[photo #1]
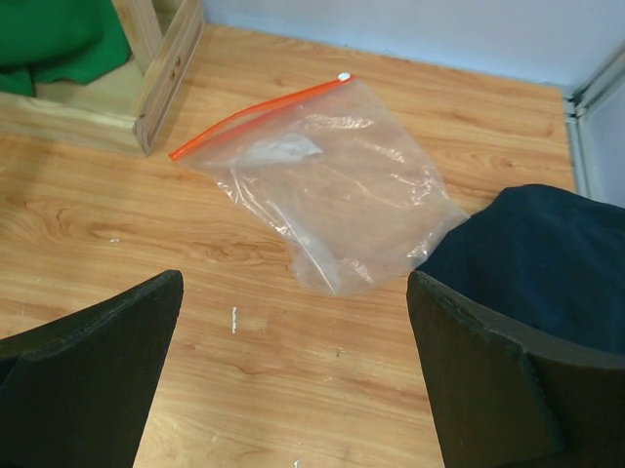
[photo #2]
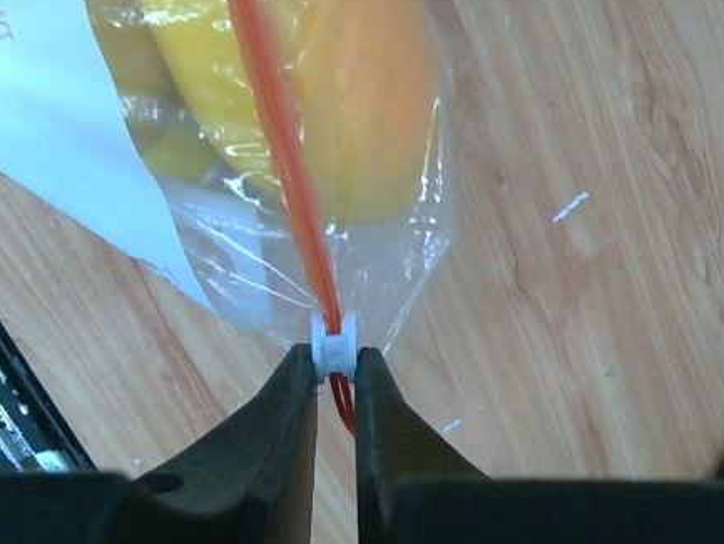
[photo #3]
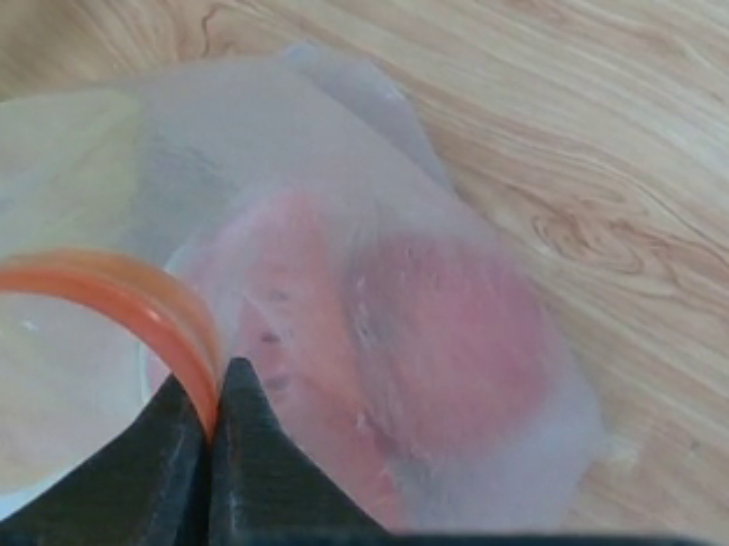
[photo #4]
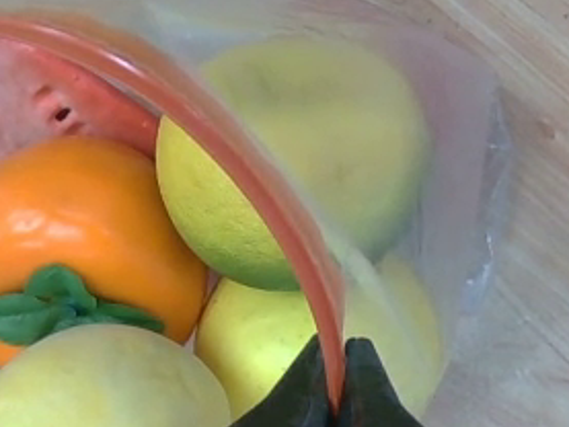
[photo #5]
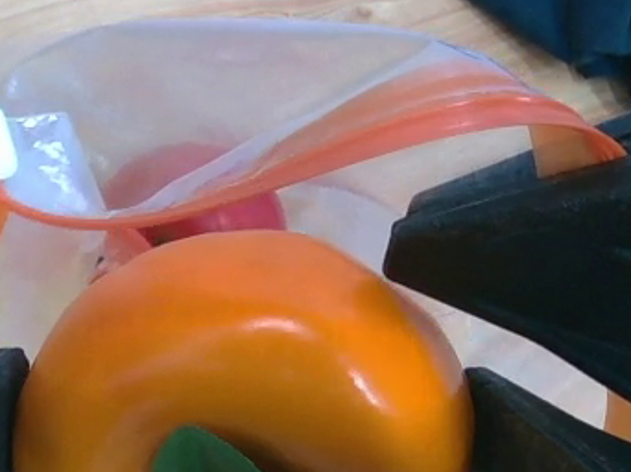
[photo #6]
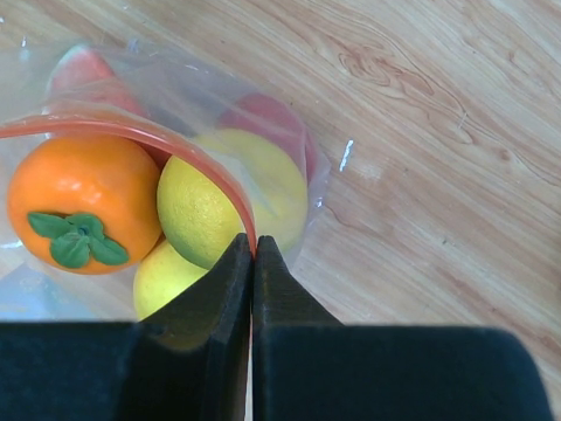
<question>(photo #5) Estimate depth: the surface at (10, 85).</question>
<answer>The surface at (10, 85) sits 13.0 inches from the camera.</answer>
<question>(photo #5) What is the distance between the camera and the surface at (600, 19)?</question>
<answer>From the look of it, the surface at (600, 19) is 17.6 inches from the camera.</answer>
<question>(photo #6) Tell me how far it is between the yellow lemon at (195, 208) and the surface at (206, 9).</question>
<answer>The distance separating the yellow lemon at (195, 208) and the surface at (206, 9) is roughly 7.6 inches.</answer>
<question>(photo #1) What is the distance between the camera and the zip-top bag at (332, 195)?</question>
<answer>From the lens, the zip-top bag at (332, 195) is about 17.5 inches away.</answer>
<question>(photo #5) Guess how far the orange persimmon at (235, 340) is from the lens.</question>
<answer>The orange persimmon at (235, 340) sits 4.3 inches from the camera.</answer>
